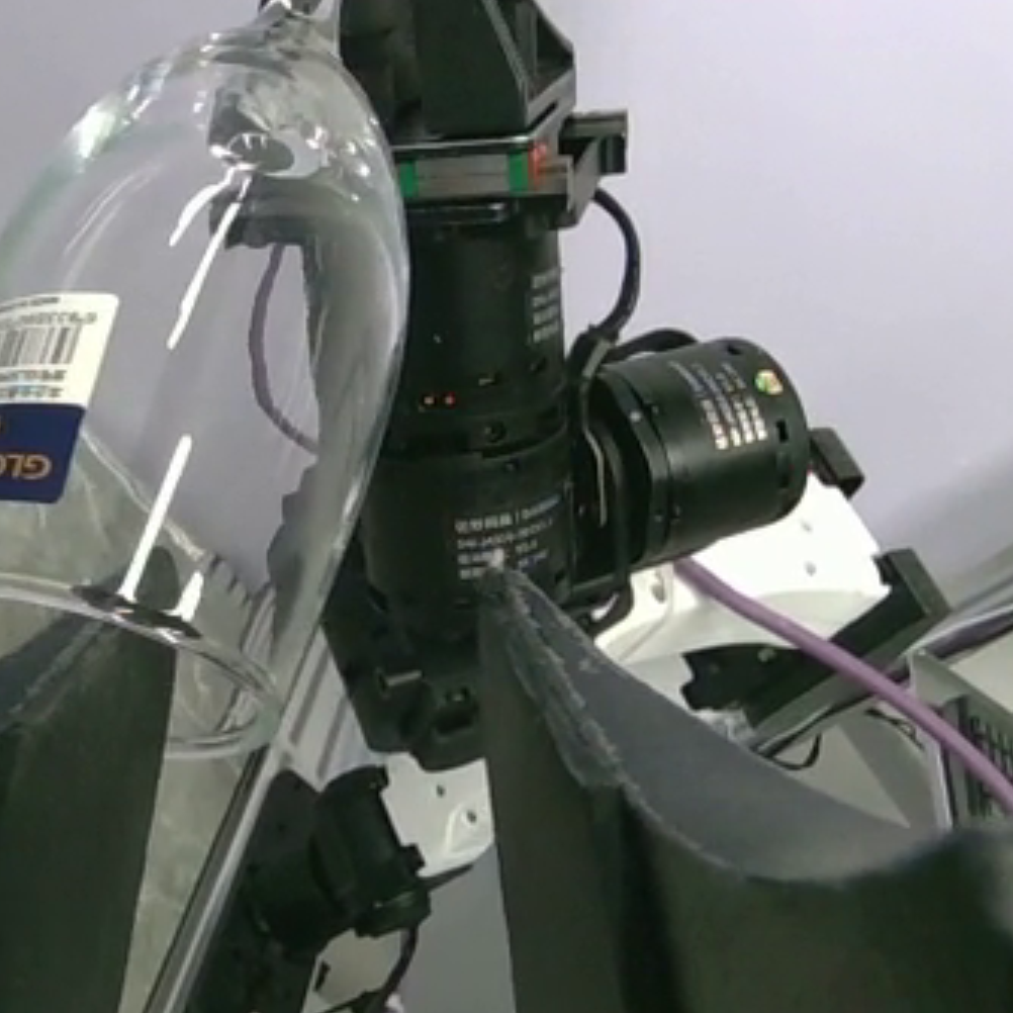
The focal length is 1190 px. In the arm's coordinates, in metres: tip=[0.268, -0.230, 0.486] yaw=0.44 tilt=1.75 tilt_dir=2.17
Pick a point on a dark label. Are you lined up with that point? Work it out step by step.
Dark label: pixel (1, 453)
Where the gripper would land if lowered vertically: left of the picture
Gap right in the picture ≈ -0.042 m (measured parallel to the ground, though from here the point appears right of the landing spot)
Gap up in the picture ≈ -0.001 m
Picture right, in the arm's axes = (cos(yaw), sin(yaw)) = (cos(0.44), sin(0.44)) = (0.905, 0.426)
Picture up, in the arm's axes = (-sin(yaw), cos(yaw)) = (-0.426, 0.905)
Move = gap right × picture right + gap up × picture up = -0.042 × (0.905, 0.426) + (-0.001) × (-0.426, 0.905) = (-0.038, -0.019) m
Goal = tip + move = (0.268, -0.230) + (-0.038, -0.019) = (0.230, -0.249) m
Distance to move = √((-0.038)² + (-0.019)²) = 0.042 m
Lined up (within 0.02 m)? 0.042 ≥ 0.02, so no
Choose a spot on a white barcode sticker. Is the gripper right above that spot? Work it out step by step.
White barcode sticker: pixel (28, 350)
Where the gripper would land if lowered vertically: left of the picture
Gap right in the picture ≈ -0.045 m (measured parallel to the ground, though from here the point appears right of the landing spot)
Gap up in the picture ≈ 0.010 m
Picture right, in the arm's axes = (cos(yaw), sin(yaw)) = (cos(0.44), sin(0.44)) = (0.905, 0.426)
Picture up, in the arm's axes = (-sin(yaw), cos(yaw)) = (-0.426, 0.905)
Move = gap right × picture right + gap up × picture up = -0.045 × (0.905, 0.426) + 0.010 × (-0.426, 0.905) = (-0.045, -0.010) m
Goal = tip + move = (0.268, -0.230) + (-0.045, -0.010) = (0.223, -0.240) m
Distance to move = √((-0.045)² + (-0.010)²) = 0.046 m
Lined up (within 0.02 m)? 0.046 ≥ 0.02, so no
